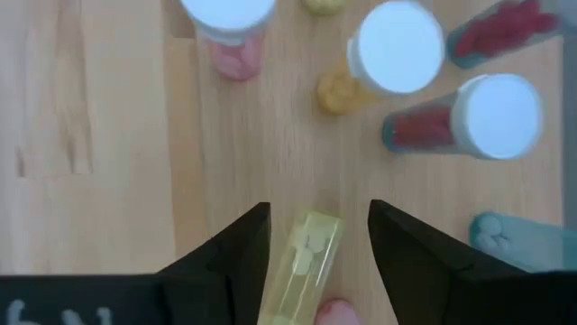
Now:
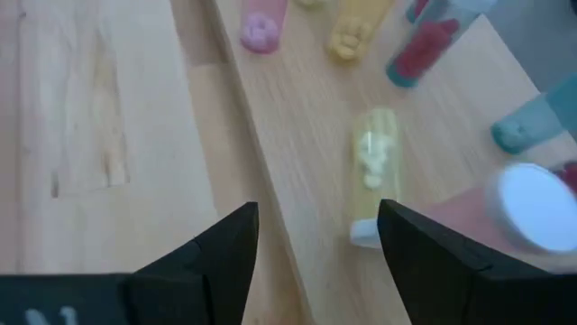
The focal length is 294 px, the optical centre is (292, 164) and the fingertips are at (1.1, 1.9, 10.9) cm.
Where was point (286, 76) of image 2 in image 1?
[255, 114]
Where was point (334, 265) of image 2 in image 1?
out of view
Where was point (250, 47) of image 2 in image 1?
[219, 72]
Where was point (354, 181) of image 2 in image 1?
[282, 265]
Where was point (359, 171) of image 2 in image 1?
[289, 256]
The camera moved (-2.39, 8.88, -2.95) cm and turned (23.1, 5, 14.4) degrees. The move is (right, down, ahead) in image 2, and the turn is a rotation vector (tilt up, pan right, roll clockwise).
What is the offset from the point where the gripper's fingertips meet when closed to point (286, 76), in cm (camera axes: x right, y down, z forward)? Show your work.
Same point in image 1: (255, 114)
Lens distortion: small
Without the rotation = (255, 114) rotated by (-23.1, -5, -14.4) degrees = (231, 248)
Parallax in y = 248 - 76 = 172 px
Pixels from centre = 248 - 164 = 84 px
Depth = (focal length * move down - pixels from centre * move ahead) / parallax = (294 * 8.88 - 84 * (-2.95)) / 172 = (2610.72 - (-247.8)) / 172 = 2858.52 / 172 = 16.6 cm
Right of the camera = (x - centre x) * depth / focal length = (286 - 292) * 16.6 / 294 = -0.3 cm
Down from the camera = (y - centre y) * depth / focal length = (76 - 164) * 16.6 / 294 = -5.0 cm
From the fingertips = (right, down, depth) - fingertips = (-0.3, -5.0, 16.6) - (1.1, 1.9, 10.9) = (-1.4, -6.9, 5.7) cm
Between the fingers? no
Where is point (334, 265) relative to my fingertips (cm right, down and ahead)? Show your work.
Same point in image 1: out of view, so can't triangulate
Depth by eye: about 12.7 cm
Right of the camera = (x - centre x) * depth / focal length = (334 - 292) * 12.7 / 294 = 1.8 cm
Down from the camera = (y - centre y) * depth / focal length = (265 - 164) * 12.7 / 294 = 4.4 cm
From the fingertips = (right, down, depth) - fingertips = (1.8, 4.4, 12.7) - (1.1, 1.9, 10.9) = (0.7, 2.5, 1.8) cm
Between the fingers? no
